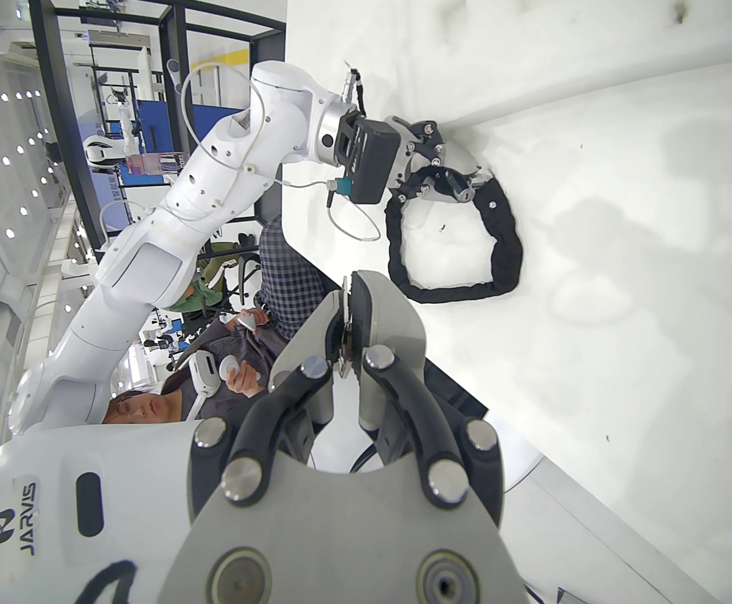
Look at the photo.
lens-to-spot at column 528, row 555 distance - 1098 millimeters.
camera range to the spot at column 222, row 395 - 883 millimeters.
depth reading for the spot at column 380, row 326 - 99 millimeters.
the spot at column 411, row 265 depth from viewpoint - 438 millimeters.
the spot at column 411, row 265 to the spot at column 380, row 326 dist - 351 millimeters.
